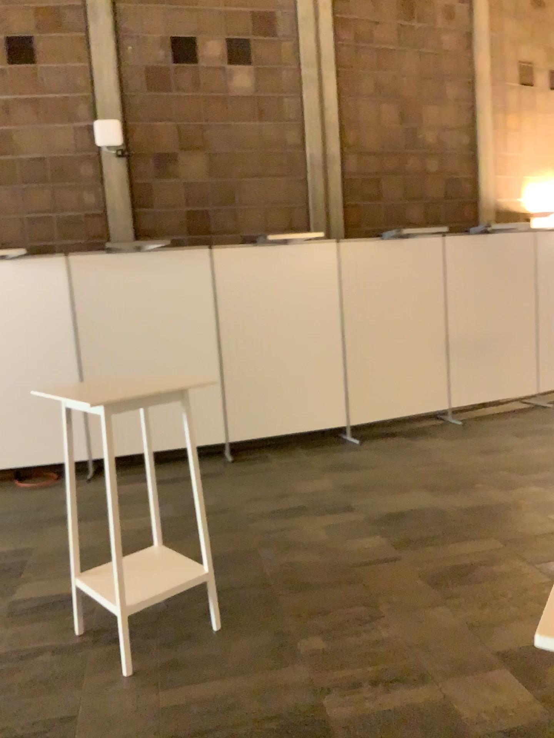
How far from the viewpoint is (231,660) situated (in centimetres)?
263

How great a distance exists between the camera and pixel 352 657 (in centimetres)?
260

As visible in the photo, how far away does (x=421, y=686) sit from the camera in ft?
7.84

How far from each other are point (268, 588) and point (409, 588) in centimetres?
72

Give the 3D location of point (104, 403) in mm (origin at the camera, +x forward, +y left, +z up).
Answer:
(2646, 733, -182)

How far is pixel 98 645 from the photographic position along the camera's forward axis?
2781 mm

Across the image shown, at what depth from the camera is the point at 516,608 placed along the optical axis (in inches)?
112

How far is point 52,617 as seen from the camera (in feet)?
10.0

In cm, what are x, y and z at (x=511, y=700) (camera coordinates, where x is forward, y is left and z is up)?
(228, -86, -125)

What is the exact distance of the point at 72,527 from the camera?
2.84m

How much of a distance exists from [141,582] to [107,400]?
2.85ft

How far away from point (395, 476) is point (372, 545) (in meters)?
1.30

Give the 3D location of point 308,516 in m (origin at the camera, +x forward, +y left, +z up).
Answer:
(4.16, -0.22, -1.04)

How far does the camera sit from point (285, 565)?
3.46 m

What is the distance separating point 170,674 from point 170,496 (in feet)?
7.15

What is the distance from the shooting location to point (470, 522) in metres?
3.89
